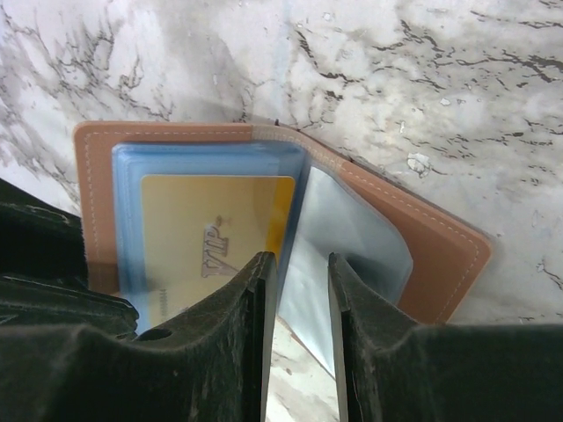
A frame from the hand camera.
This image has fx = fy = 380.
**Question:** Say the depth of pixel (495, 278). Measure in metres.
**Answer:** Looks like 0.118 m.

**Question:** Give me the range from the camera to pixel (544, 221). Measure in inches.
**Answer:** That's 4.0 in.

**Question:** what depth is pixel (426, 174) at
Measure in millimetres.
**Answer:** Roughly 122 mm from the viewpoint.

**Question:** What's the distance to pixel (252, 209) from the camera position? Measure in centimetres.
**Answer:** Its depth is about 14.9 cm.

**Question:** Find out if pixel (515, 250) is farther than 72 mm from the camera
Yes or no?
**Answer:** Yes.

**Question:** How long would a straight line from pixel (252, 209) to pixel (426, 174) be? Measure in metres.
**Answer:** About 0.066 m.

